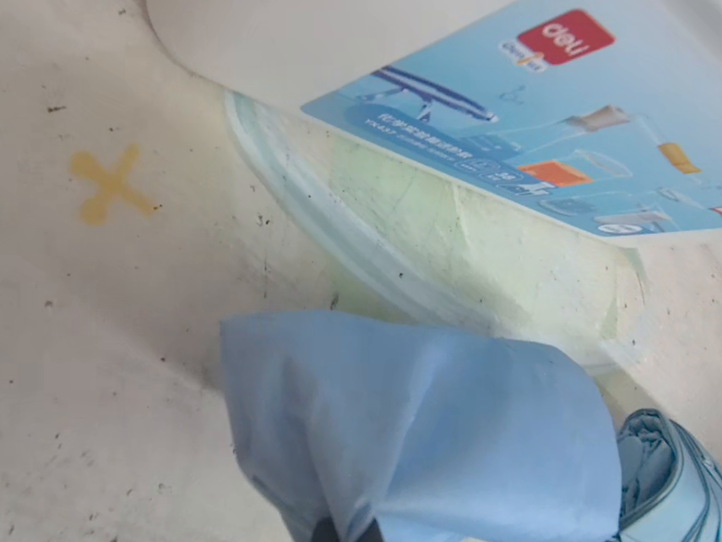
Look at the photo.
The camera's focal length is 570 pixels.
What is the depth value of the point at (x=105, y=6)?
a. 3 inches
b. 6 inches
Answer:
b. 6 inches
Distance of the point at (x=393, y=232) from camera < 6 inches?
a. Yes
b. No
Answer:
b. No
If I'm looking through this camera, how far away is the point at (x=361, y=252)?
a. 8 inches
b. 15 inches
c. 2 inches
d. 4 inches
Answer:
a. 8 inches
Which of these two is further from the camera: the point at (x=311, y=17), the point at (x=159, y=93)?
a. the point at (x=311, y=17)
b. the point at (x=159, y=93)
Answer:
b. the point at (x=159, y=93)
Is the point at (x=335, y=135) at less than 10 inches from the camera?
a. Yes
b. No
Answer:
a. Yes
